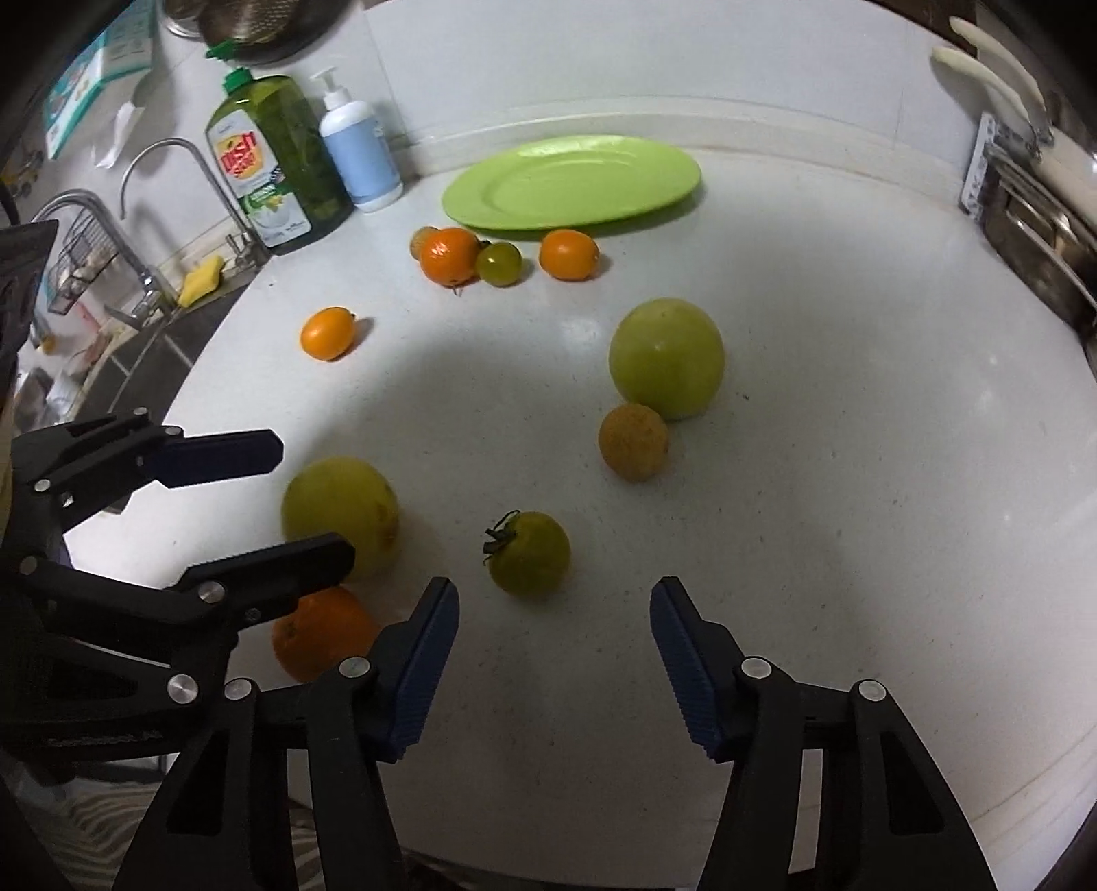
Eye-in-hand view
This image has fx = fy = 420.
* **width of the green tomato:** 2.9 centimetres.
* **proximity winner the small brown fruit vs the white-blue pump bottle at 358,148:** The small brown fruit.
* **closest to lens, the green tomato or the green dish-soap bottle at 278,162:** The green tomato.
* **width of the small brown fruit:** 3.0 centimetres.
* **the empty green plate at 573,180–the small brown fruit at 633,441 distance:** 29.9 centimetres.
